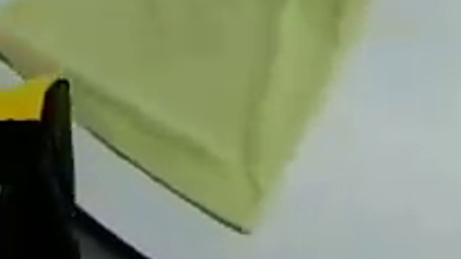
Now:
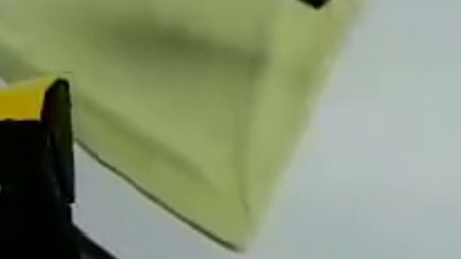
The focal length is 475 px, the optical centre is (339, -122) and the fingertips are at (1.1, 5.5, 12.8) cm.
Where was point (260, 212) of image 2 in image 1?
[269, 198]
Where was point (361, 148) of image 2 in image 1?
[368, 138]
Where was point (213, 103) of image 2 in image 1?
[223, 94]
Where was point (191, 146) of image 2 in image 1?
[201, 133]
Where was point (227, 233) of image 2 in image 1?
[235, 216]
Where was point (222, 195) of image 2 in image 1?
[231, 180]
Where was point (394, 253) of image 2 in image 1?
[400, 238]
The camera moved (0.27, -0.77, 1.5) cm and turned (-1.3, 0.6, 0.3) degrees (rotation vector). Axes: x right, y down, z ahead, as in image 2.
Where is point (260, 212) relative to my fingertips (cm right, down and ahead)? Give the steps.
In image 1: (269, 198)
Lens distortion: too large to triangulate
Depth ≈ 22.1 cm
Right of the camera ≈ -4.5 cm
Down from the camera ≈ 19.3 cm
Offset = (right, down, depth) - fingertips = (-4.5, 19.3, 22.1) - (1.1, 5.5, 12.8) = (-5.6, 13.8, 9.3) cm
Between the fingers? no
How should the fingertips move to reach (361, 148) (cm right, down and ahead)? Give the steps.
In image 1: (368, 138)
Lens distortion: too large to triangulate
Depth ≈ 25.3 cm
Right of the camera ≈ 1.3 cm
Down from the camera ≈ 16.4 cm
Offset = (right, down, depth) - fingertips = (1.3, 16.4, 25.3) - (1.1, 5.5, 12.8) = (0.2, 10.9, 12.5) cm
Between the fingers? no
